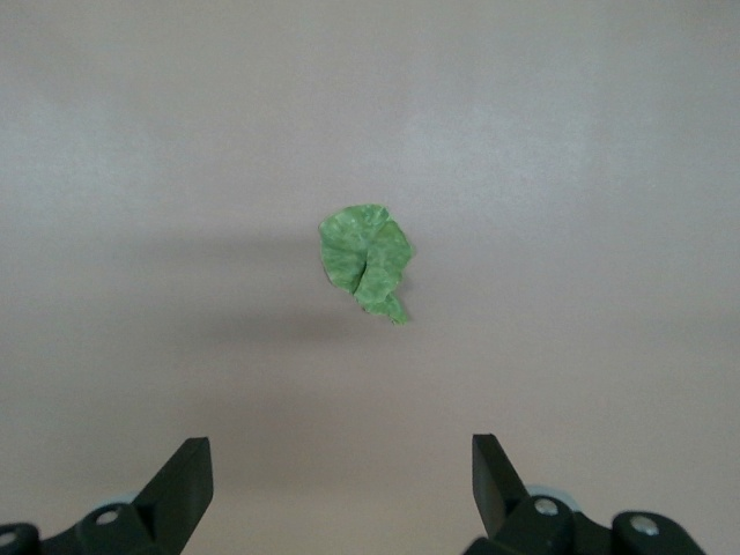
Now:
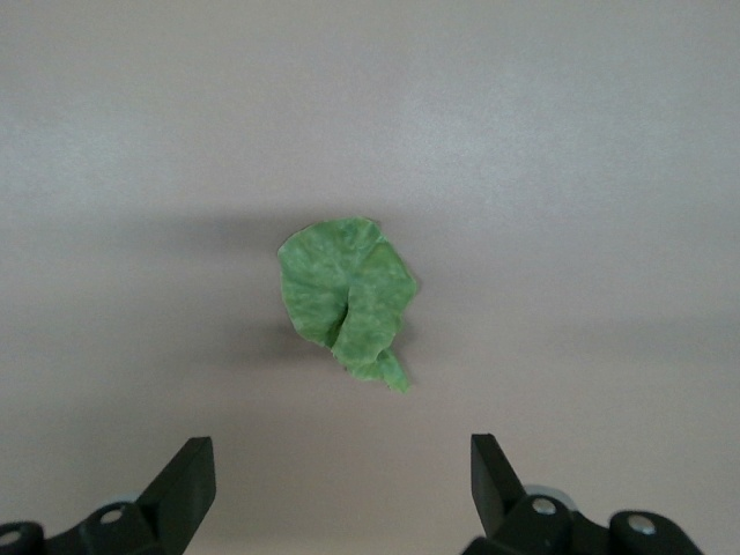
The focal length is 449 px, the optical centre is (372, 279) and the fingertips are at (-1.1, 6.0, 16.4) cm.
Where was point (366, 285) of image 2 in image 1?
[379, 249]
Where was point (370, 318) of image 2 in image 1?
[381, 271]
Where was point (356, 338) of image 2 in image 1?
[372, 285]
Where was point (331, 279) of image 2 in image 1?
[355, 244]
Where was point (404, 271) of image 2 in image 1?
[404, 240]
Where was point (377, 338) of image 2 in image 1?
[385, 284]
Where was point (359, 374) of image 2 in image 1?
[372, 310]
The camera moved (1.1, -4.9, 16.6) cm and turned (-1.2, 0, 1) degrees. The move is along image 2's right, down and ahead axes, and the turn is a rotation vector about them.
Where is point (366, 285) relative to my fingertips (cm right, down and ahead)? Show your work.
Same point in image 1: (379, 249)
Lens distortion: small
Corrected for the turn = (379, 249) rotated by (1.2, 0, -1) degrees = (378, 239)
Parallax in y = 239 - 285 = -46 px
Pixels from centre = 239 - 279 = -40 px
Depth = (focal length * move down - pixels from centre * move ahead) / parallax = (449 * (-4.9) - (-40) * 16.6) / (-46) = (-2200.1 - (-664)) / (-46) = -1536.1 / (-46) = 33.4 cm
Right of the camera = (x - centre x) * depth / focal length = (366 - 372) * 33.4 / 449 = -0.4 cm
Down from the camera = (y - centre y) * depth / focal length = (285 - 279) * 33.4 / 449 = 0.4 cm
Offset = (right, down, depth) - fingertips = (-0.4, 0.4, 33.4) - (-1.1, 6.0, 16.4) = (0.7, -5.6, 17.0) cm
Would closing now pinch that exact spot? no
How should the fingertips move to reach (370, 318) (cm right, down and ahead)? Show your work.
Same point in image 1: (381, 271)
Lens distortion: small
Corrected for the turn = (381, 271) rotated by (1.2, 0, -1) degrees = (381, 261)
Parallax in y = 261 - 318 = -57 px
Pixels from centre = 261 - 279 = -18 px
Depth = (focal length * move down - pixels from centre * move ahead) / parallax = (449 * (-4.9) - (-18) * 16.6) / (-57) = (-2200.1 - (-298.8)) / (-57) = -1901.3 / (-57) = 33.4 cm
Right of the camera = (x - centre x) * depth / focal length = (370 - 372) * 33.4 / 449 = -0.1 cm
Down from the camera = (y - centre y) * depth / focal length = (318 - 279) * 33.4 / 449 = 2.9 cm
Offset = (right, down, depth) - fingertips = (-0.1, 2.9, 33.4) - (-1.1, 6.0, 16.4) = (1.0, -3.1, 17.0) cm
Would closing now pinch that exact spot? no
